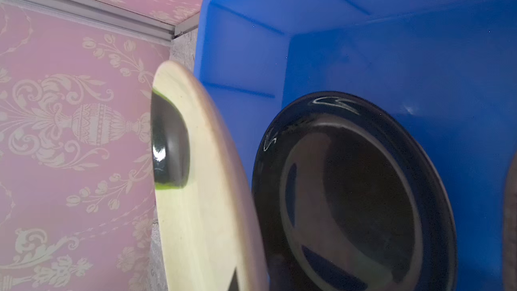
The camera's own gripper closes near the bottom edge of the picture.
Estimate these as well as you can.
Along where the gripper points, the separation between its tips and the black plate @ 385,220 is 2.3 inches.
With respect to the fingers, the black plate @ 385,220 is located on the right.
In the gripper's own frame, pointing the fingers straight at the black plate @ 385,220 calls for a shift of 3.0 inches right and 1.4 inches down.
